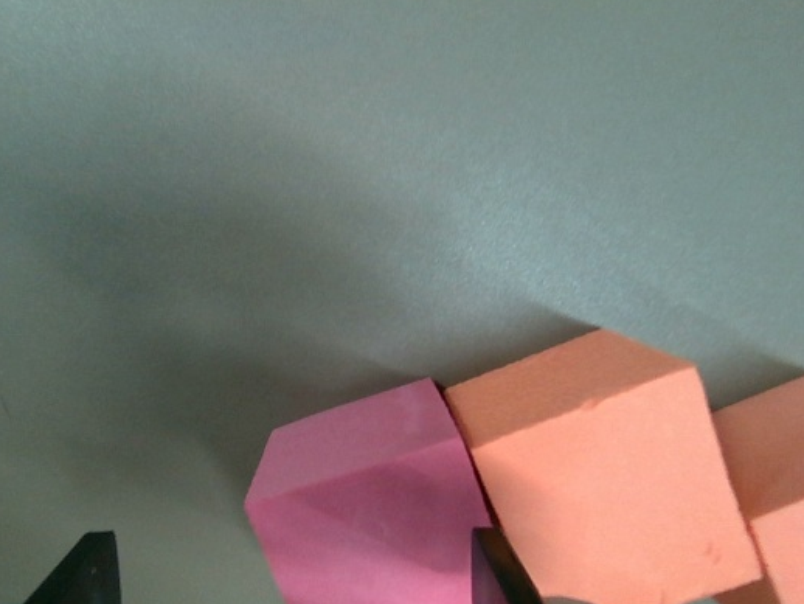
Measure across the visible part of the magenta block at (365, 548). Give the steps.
True span ~ 6.0 cm
Opposite edges: (275, 580), (488, 505)
Span in the image = sqrt((488 - 275)**2 + (580 - 505)**2) = 226 px
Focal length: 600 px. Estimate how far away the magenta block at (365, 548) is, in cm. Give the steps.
Distance from the camera = focal length * true span / span in the image = 600 * 6.0 / 226 = 15.9 cm
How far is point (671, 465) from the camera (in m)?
0.148
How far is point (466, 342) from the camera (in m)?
0.205
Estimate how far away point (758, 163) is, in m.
0.191
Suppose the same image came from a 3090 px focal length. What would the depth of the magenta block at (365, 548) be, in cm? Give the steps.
Distance from the camera = focal length * true span / span in the image = 3090 * 6.0 / 226 = 82.0 cm
